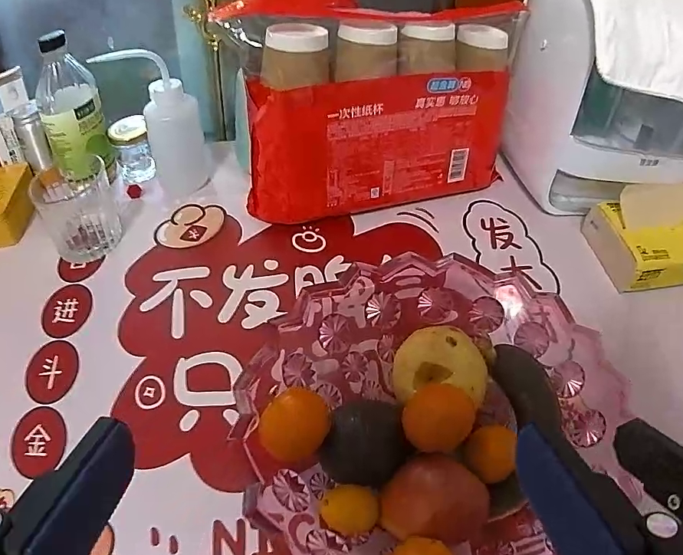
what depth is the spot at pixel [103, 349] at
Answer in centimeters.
37.0 centimeters
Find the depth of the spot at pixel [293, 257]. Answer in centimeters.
45.4 centimeters
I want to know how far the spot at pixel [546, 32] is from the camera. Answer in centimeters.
41.4 centimeters
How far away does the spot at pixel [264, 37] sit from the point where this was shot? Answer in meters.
0.356 meters
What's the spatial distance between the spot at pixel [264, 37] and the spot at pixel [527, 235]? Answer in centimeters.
34.2 centimeters
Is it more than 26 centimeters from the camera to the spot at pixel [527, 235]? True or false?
True
